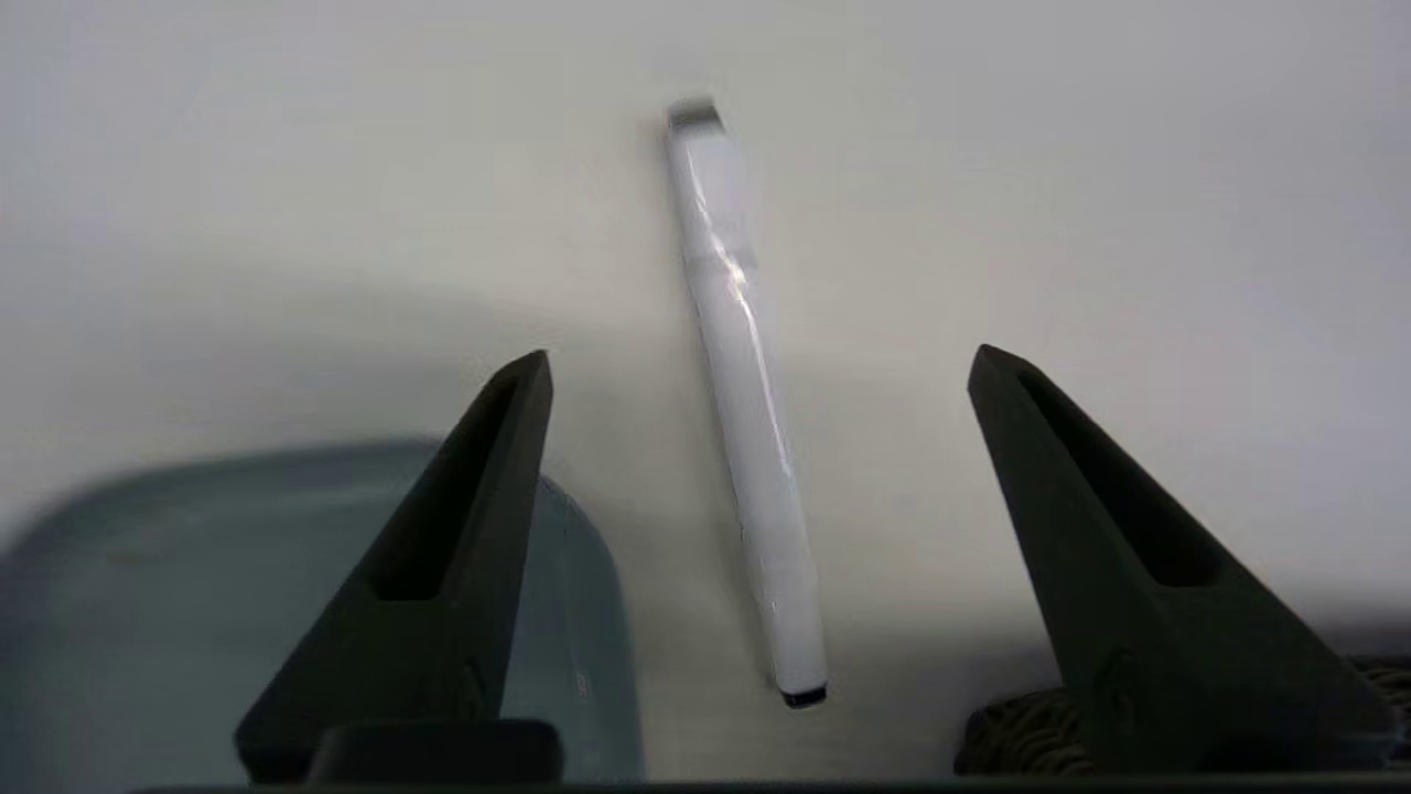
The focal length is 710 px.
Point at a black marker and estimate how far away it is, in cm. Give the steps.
Location: (741, 386)
Edges: (694, 100), (800, 707)
Apparent size = √((800 − 694)² + (707 − 100)²) = 616 px
True size ≈ 16.1 cm
Depth = focal length × true size ÷ apparent size = 710 × 16.1 ÷ 616 = 18.6 cm
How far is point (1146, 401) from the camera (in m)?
0.215
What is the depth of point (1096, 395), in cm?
21.1
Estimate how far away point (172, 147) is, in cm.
15.8
